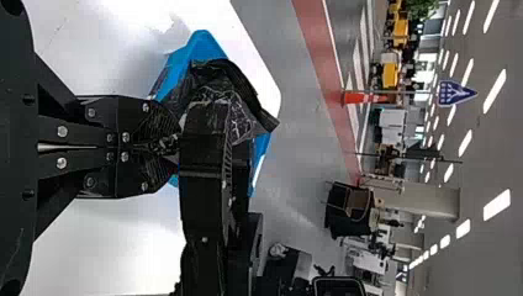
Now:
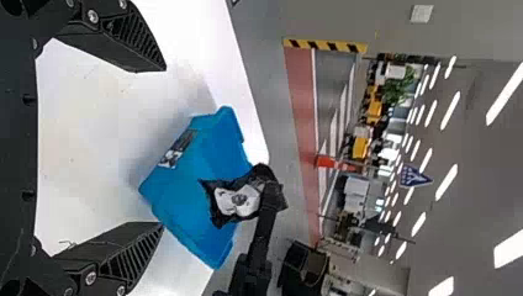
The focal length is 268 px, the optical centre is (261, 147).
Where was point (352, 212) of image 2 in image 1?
[391, 144]
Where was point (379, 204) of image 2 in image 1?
[419, 131]
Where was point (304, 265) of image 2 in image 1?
[347, 204]
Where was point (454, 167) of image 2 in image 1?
[501, 74]
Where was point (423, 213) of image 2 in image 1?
[469, 131]
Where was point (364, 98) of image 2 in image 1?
[387, 19]
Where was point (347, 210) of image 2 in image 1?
[385, 143]
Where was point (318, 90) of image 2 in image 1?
[333, 20]
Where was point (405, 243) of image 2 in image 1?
[452, 165]
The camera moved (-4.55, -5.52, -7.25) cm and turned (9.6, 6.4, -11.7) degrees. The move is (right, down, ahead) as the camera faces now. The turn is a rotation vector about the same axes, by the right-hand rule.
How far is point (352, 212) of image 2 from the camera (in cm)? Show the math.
Match in image 1: (391, 144)
Lens distortion: small
With the camera's turn undone = (391, 144) rotated by (-9.6, -6.4, 11.7) degrees = (352, 211)
Shift in y = 211 - 212 = -1 px, too small to triangulate
Depth by eye ≈ 768.6 cm
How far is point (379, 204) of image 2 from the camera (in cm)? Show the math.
Match in image 1: (419, 131)
Lens distortion: small
With the camera's turn undone = (419, 131) rotated by (-9.6, -6.4, 11.7) degrees = (378, 204)
Shift in x = 378 - 379 = -1 px, too small to triangulate
Depth by eye ≈ 790.0 cm
